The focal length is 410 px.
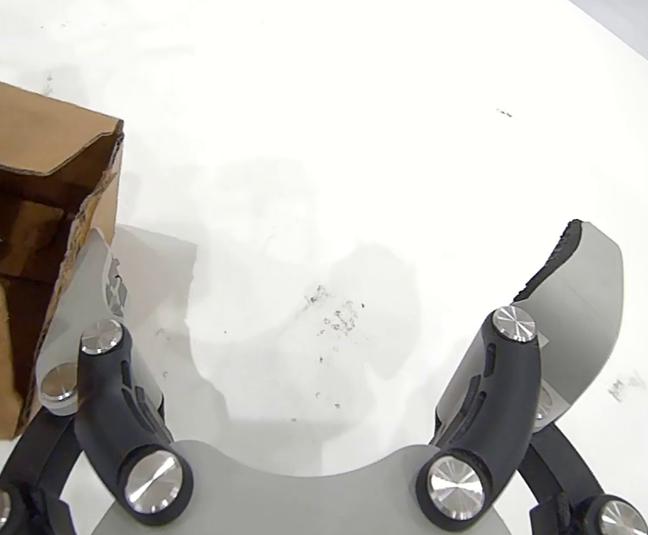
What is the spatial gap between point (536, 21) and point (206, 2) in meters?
0.240

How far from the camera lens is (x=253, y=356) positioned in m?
0.178

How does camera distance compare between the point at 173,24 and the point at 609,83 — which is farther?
the point at 609,83

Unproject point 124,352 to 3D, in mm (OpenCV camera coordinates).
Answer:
(-44, 18, 88)

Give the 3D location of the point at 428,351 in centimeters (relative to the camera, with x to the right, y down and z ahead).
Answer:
(4.3, 3.9, 19.0)

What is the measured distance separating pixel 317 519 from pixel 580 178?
0.247m

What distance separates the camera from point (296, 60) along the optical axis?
23.3 centimetres

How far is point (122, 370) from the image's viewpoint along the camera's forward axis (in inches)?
3.32

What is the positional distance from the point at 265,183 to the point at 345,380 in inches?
3.98

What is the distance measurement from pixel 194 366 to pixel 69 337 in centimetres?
8.6

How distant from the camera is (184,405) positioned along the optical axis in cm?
16.8

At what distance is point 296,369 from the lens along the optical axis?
0.179 meters

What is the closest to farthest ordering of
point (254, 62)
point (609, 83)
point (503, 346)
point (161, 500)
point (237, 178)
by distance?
1. point (161, 500)
2. point (503, 346)
3. point (237, 178)
4. point (254, 62)
5. point (609, 83)

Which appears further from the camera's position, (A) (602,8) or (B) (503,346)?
(A) (602,8)

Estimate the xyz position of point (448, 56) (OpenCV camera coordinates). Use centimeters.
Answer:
(7.8, -13.7, 25.3)

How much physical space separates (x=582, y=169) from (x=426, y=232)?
0.117 metres

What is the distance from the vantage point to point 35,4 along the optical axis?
0.720 ft

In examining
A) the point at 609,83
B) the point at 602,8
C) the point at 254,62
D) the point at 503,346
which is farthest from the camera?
the point at 602,8

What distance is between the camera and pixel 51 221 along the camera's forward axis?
175 millimetres

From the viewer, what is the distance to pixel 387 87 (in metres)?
0.236

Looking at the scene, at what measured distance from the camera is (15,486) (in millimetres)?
77

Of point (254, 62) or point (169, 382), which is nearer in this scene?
point (169, 382)

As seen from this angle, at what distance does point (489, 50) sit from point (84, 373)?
0.291m
